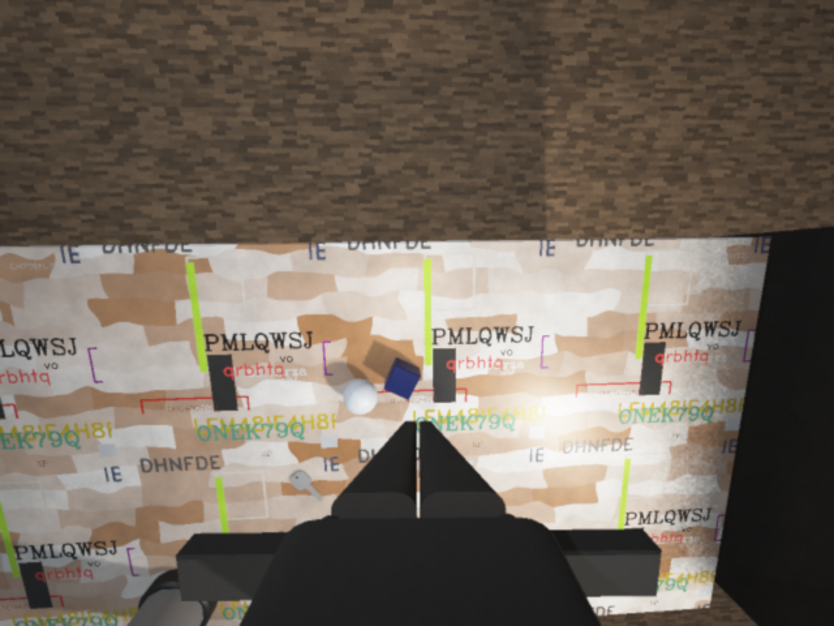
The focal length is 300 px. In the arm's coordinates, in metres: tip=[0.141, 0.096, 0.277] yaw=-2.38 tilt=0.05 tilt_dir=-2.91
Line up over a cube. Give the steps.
Cube: at (402, 378)
Going straight down, the gripper lands at: (406, 316)
Gap right in the picture ≈ -0.007 m
Gap up in the picture ≈ -0.065 m
Picture right, in the arm's axes = (cos(yaw), sin(yaw)) = (cos(-2.38), sin(-2.38)) = (-0.724, -0.690)
Picture up, in the arm's axes = (-sin(yaw), cos(yaw)) = (0.690, -0.724)
Move = gap right · picture right + gap up · picture up = -0.007 · (-0.724, -0.690) + (-0.065) · (0.690, -0.724) = (-0.040, 0.052) m
New position = tip + move = (0.141, 0.096) + (-0.040, 0.052) = (0.101, 0.148) m
Length of the move = √((-0.040)² + 0.052²) = 0.066 m
Lined up already (within 0.02 m)? 0.066 ≥ 0.02, so no
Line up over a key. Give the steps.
Key: at (304, 483)
Going straight down, the gripper lands at: (406, 316)
Gap right in the picture ≈ -0.134 m
Gap up in the picture ≈ -0.213 m
Picture right, in the arm's axes = (cos(yaw), sin(yaw)) = (cos(-2.38), sin(-2.38)) = (-0.724, -0.690)
Picture up, in the arm's axes = (-sin(yaw), cos(yaw)) = (0.690, -0.724)
Move = gap right · picture right + gap up · picture up = -0.134 · (-0.724, -0.690) + (-0.213) · (0.690, -0.724) = (-0.050, 0.247) m
New position = tip + move = (0.141, 0.096) + (-0.050, 0.247) = (0.091, 0.343) m
Length of the move = √((-0.050)² + 0.247²) = 0.252 m
Lined up already (within 0.02 m)? 0.252 ≥ 0.02, so no
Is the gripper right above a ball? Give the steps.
Ball: at (360, 397)
Going straight down, the gripper lands at: (406, 316)
Gap right in the picture ≈ -0.054 m
Gap up in the picture ≈ -0.083 m
Picture right, in the arm's axes = (cos(yaw), sin(yaw)) = (cos(-2.38), sin(-2.38)) = (-0.724, -0.690)
Picture up, in the arm's axes = (-sin(yaw), cos(yaw)) = (0.690, -0.724)
Move = gap right · picture right + gap up · picture up = -0.054 · (-0.724, -0.690) + (-0.083) · (0.690, -0.724) = (-0.018, 0.097) m
New position = tip + move = (0.141, 0.096) + (-0.018, 0.097) = (0.123, 0.193) m
Length of the move = √((-0.018)² + 0.097²) = 0.099 m
Lined up (within 0.02 m)? 0.099 ≥ 0.02, so no
